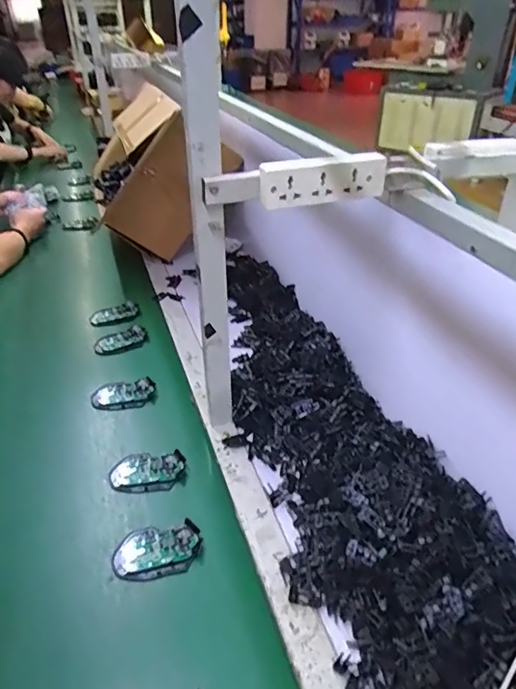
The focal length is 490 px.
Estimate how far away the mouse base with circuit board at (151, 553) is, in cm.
65.5
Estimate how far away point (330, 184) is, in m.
0.62
